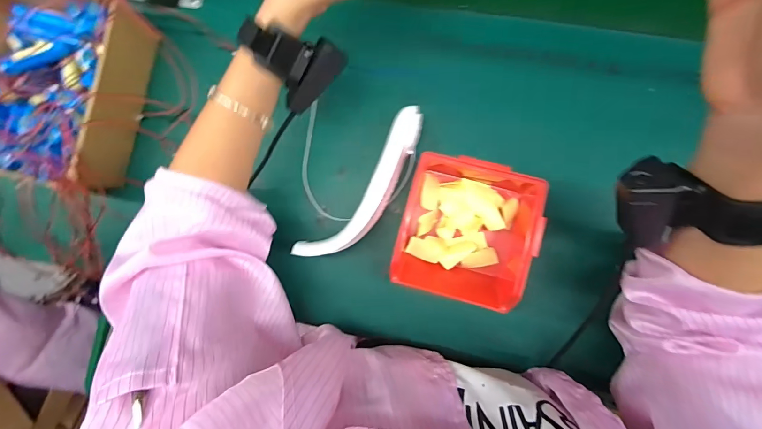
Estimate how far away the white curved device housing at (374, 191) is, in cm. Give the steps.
Edges: (419, 106), (301, 256)
Actual span ≈ 20.6 cm
Span in pixels = √((419 − 301)² + (256 − 106)²) = 191 px
Focal length ≈ 360 px
Depth = focal length × actual span ÷ span in pixels = 360 × 20.6 ÷ 191 = 38.8 cm
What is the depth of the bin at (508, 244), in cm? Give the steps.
Edges: (491, 162), (453, 299)
Actual span ≈ 14.6 cm
Span in pixels = √((491 − 453)² + (299 − 162)²) = 142 px
Depth = focal length × actual span ÷ span in pixels = 360 × 14.6 ÷ 142 = 37.0 cm
